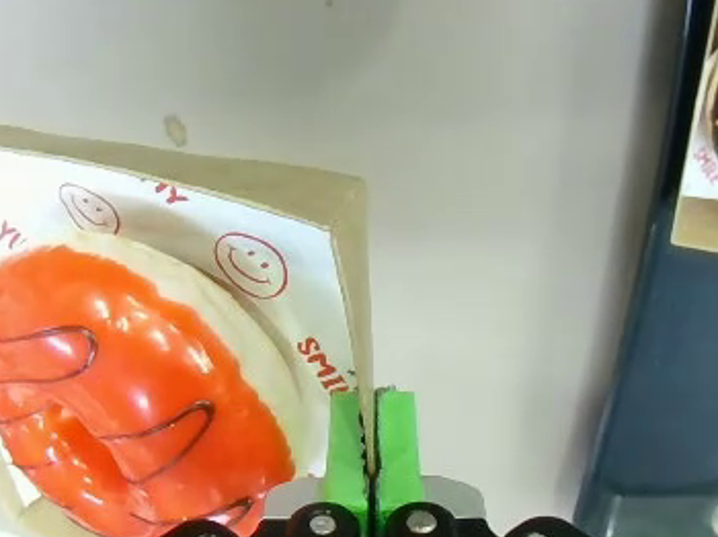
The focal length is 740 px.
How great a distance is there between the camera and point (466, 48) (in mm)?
310

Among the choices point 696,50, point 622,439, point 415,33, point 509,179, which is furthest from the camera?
point 622,439

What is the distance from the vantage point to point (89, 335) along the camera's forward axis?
0.13 metres

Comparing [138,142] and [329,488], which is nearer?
[329,488]

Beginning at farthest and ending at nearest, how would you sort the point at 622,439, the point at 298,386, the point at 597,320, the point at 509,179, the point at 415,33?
the point at 622,439 > the point at 597,320 > the point at 509,179 > the point at 415,33 > the point at 298,386

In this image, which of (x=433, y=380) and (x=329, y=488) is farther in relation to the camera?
(x=433, y=380)

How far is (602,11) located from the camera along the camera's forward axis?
0.29 metres

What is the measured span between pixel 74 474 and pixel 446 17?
0.779 ft

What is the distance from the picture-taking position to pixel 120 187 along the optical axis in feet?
0.45

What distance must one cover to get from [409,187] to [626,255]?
11.4 centimetres

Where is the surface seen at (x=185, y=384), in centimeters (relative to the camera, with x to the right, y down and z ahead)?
(-3.3, 2.2, 13.6)

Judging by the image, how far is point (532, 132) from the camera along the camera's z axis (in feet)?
1.07

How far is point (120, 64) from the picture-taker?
0.33m

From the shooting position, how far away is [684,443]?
0.41 meters

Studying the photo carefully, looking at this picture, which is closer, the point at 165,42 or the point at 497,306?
the point at 165,42

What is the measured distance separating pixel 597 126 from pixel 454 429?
19.6cm

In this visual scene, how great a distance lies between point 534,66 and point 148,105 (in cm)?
18.0

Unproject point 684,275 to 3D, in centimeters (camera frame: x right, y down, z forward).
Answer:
(16.5, 0.5, 35.3)

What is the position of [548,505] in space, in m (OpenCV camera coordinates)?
(0.121, 0.153, 0.452)

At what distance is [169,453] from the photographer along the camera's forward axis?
0.14 metres

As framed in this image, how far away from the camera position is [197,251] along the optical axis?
0.464 ft

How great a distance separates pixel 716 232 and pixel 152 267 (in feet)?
0.87
